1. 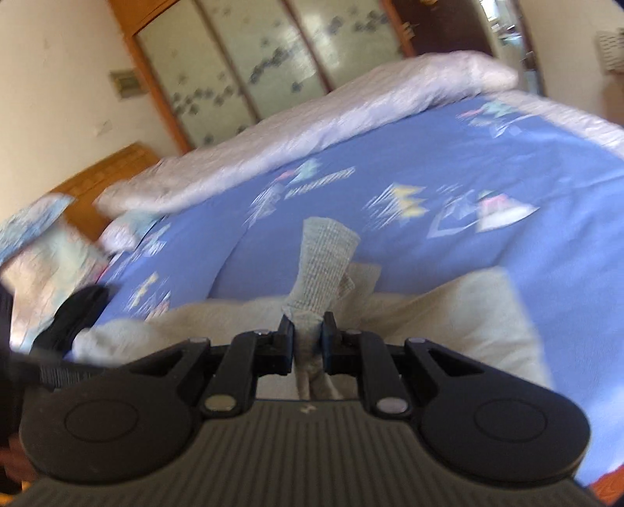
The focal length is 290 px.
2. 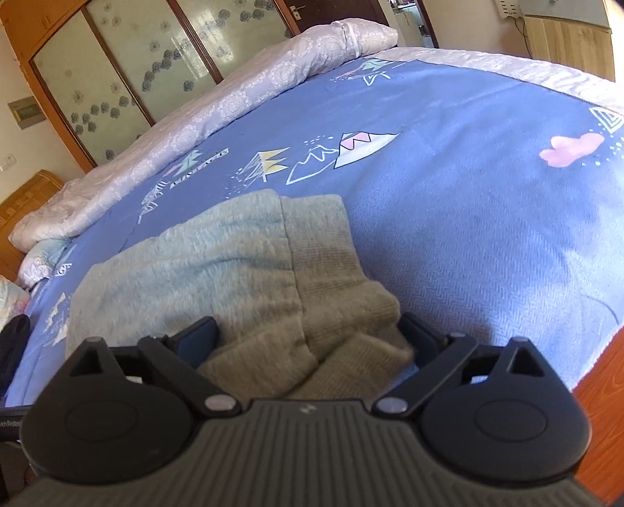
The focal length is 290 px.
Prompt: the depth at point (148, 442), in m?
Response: about 0.04 meters

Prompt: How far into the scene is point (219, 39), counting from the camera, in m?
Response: about 1.71 meters

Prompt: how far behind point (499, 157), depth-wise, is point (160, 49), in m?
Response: about 1.39 meters

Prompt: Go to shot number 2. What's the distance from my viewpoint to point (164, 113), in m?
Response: about 1.94 meters

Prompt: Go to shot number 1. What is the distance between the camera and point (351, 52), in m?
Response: about 1.83 meters

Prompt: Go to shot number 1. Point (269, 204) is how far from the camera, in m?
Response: about 0.75 meters

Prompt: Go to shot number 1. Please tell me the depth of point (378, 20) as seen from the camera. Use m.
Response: about 1.64 meters

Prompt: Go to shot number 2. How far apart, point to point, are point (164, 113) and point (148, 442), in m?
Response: about 2.48 meters

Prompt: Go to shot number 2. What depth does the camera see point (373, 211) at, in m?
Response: about 0.25 meters

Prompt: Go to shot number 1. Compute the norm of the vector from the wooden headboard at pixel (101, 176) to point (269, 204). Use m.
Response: about 1.33 meters

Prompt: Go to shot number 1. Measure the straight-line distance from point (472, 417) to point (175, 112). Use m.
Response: about 2.74 meters

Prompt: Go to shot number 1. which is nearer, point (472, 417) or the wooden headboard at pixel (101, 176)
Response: point (472, 417)

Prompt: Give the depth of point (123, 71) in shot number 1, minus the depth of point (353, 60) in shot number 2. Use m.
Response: 0.82 meters

